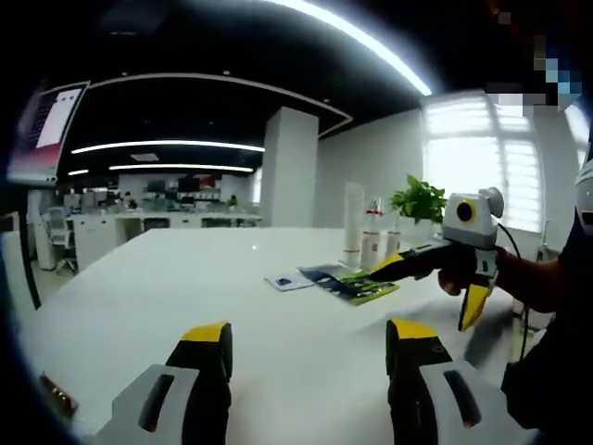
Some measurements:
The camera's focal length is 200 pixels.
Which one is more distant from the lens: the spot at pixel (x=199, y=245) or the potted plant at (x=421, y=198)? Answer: the potted plant at (x=421, y=198)
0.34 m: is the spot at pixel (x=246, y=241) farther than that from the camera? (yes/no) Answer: yes
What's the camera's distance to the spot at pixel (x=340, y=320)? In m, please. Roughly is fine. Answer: 0.21 m
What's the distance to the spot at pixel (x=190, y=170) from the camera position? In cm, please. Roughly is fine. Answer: 468 cm
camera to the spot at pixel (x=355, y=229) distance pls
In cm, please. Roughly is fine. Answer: 43 cm
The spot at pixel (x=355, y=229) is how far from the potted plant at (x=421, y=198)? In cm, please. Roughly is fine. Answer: 76 cm
